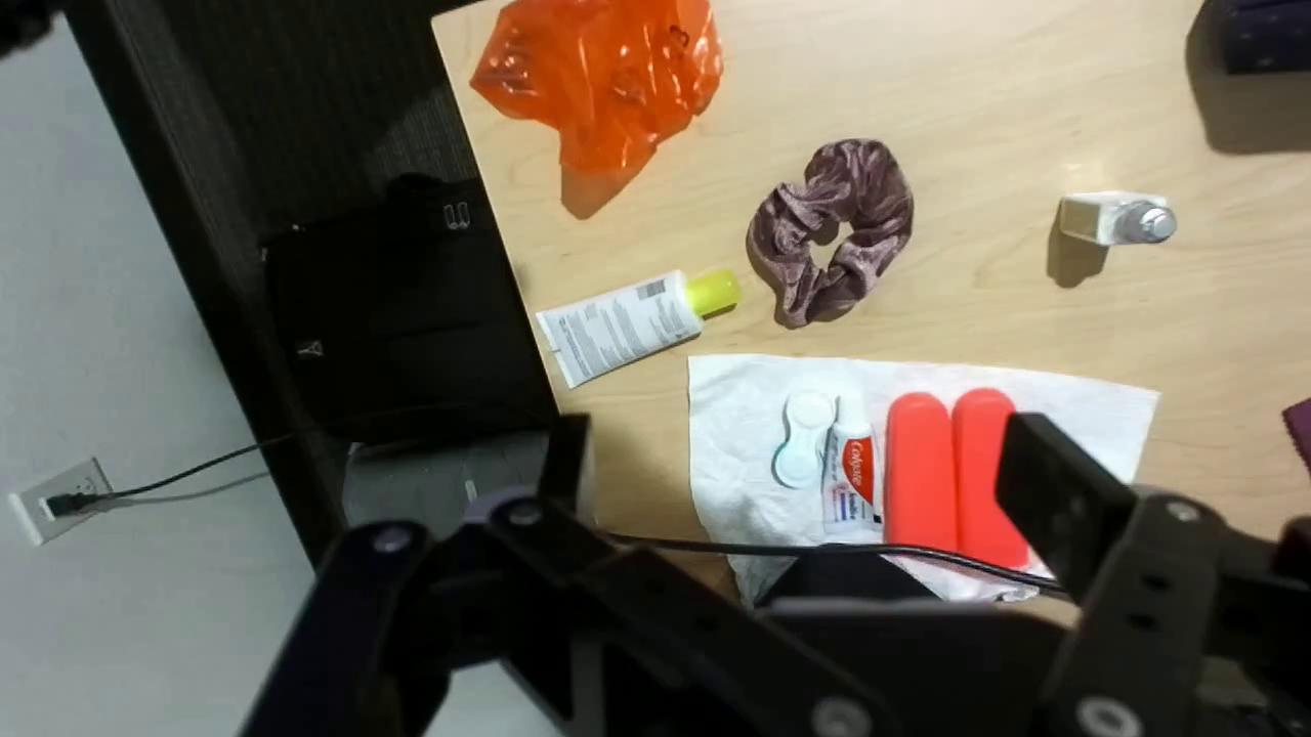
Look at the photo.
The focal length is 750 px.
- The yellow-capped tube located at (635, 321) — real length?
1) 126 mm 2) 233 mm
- 1
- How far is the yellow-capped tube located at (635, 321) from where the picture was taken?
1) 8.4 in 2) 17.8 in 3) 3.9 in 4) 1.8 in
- 2
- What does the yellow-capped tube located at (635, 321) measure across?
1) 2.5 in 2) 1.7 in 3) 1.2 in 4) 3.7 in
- 2
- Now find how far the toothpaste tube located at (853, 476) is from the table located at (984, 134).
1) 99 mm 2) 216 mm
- 2
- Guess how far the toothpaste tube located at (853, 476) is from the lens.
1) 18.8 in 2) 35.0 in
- 1
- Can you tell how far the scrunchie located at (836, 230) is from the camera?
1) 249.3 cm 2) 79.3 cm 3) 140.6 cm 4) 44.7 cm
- 4
